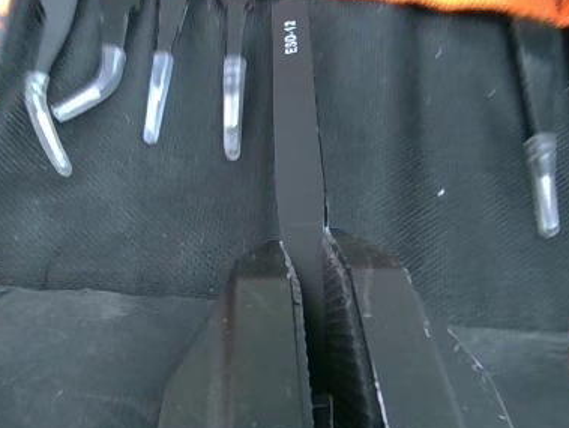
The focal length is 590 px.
Find the distance between the black tweezer at x=289, y=90 and the camera. In mm, please. Number only.
115
Ranking the point at x=542, y=29 and the point at x=47, y=171 by distance from the camera, which comes out farther?
point at x=542, y=29
Is the point at x=499, y=119 more in the foreground than the point at x=50, y=382?
no
Distance of the point at x=409, y=93 from the lens? In mm, please. Number only.
147
